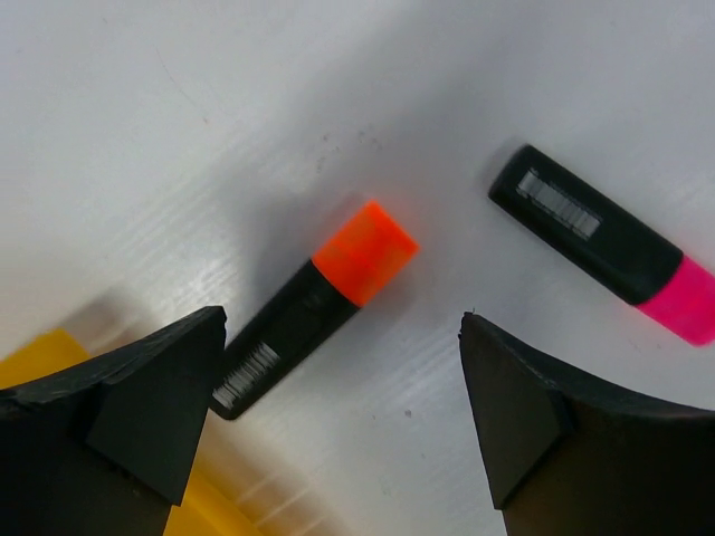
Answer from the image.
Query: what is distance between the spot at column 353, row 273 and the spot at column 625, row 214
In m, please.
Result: about 0.102 m
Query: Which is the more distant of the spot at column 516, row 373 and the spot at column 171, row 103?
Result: the spot at column 171, row 103
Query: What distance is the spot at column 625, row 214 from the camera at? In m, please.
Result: about 0.160 m
